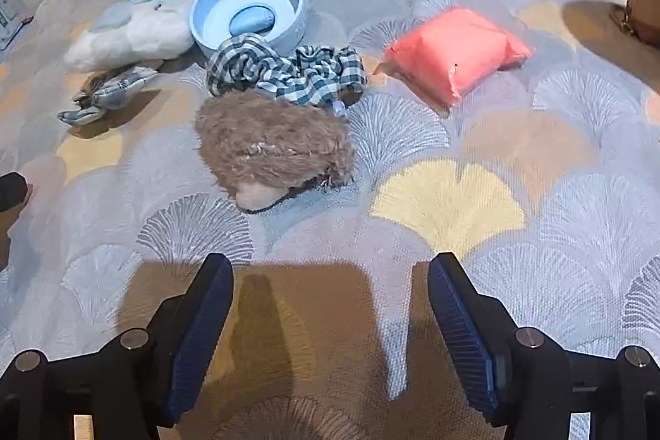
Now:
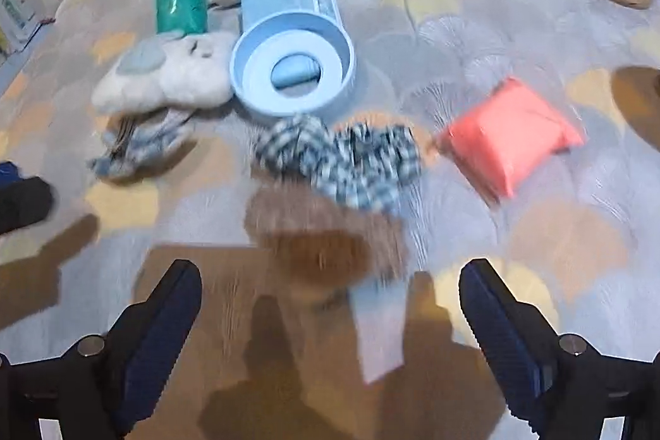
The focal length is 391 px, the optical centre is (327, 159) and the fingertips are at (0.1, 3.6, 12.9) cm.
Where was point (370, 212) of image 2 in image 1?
[308, 104]
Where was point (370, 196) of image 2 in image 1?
[309, 91]
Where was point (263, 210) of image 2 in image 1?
[208, 113]
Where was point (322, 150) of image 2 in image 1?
[264, 57]
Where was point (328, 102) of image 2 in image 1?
[279, 37]
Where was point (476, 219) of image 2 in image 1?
[427, 127]
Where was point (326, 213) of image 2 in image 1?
[266, 108]
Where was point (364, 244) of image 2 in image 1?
[304, 136]
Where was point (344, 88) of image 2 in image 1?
[294, 24]
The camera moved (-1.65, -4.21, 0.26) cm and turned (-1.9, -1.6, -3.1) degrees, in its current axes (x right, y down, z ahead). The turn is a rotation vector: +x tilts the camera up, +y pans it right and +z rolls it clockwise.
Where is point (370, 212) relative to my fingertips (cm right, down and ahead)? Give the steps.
In image 1: (308, 104)
Lens distortion: small
With the camera's turn undone = (308, 104) rotated by (1.9, 1.6, 3.1) degrees = (322, 90)
Parallax in y = 90 - 212 = -122 px
Pixels from centre = 90 - 159 = -69 px
Depth = (focal length · move down - pixels from centre · move ahead) / parallax = (391 · (-4.21) - (-69) · 0.26) / (-122) = (-1646.11 - (-17.94)) / (-122) = -1628.17 / (-122) = 13.3 cm
Right of the camera = (x - centre x) · depth / focal length = (370 - 327) · 13.3 / 391 = 1.5 cm
Down from the camera = (y - centre y) · depth / focal length = (212 - 159) · 13.3 / 391 = 1.8 cm
Offset = (right, down, depth) - fingertips = (1.5, 1.8, 13.3) - (0.1, 3.6, 12.9) = (1.4, -1.8, 0.4) cm
Would closing now pinch that exact spot? maybe
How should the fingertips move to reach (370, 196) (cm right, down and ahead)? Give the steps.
In image 1: (309, 91)
Lens distortion: small
With the camera's turn undone = (309, 91) rotated by (1.9, 1.6, 3.1) degrees = (324, 77)
Parallax in y = 77 - 196 = -119 px
Pixels from centre = 77 - 159 = -82 px
Depth = (focal length · move down - pixels from centre · move ahead) / parallax = (391 · (-4.21) - (-82) · 0.26) / (-119) = (-1646.11 - (-21.32)) / (-119) = -1624.79 / (-119) = 13.7 cm
Right of the camera = (x - centre x) · depth / focal length = (370 - 327) · 13.7 / 391 = 1.5 cm
Down from the camera = (y - centre y) · depth / focal length = (196 - 159) · 13.7 / 391 = 1.3 cm
Offset = (right, down, depth) - fingertips = (1.5, 1.3, 13.7) - (0.1, 3.6, 12.9) = (1.4, -2.3, 0.8) cm
Would closing now pinch that exact spot? no
